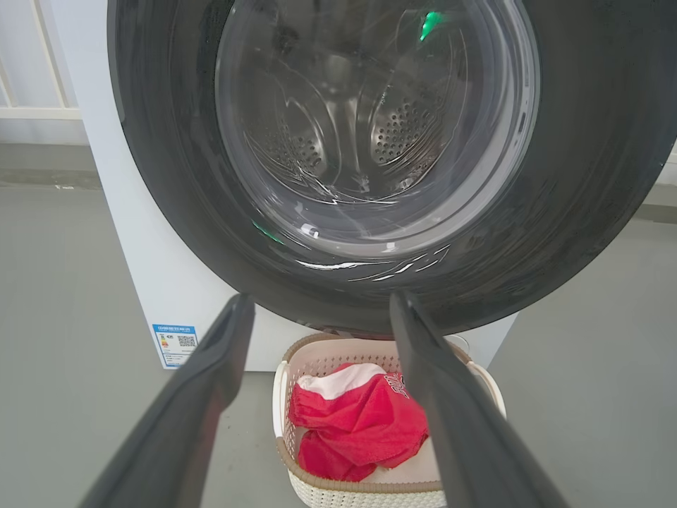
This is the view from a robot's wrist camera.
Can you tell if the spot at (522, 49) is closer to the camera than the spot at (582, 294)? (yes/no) Yes.
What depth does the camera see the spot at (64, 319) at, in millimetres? 629
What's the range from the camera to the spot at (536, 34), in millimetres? 357
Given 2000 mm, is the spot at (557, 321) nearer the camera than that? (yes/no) Yes.
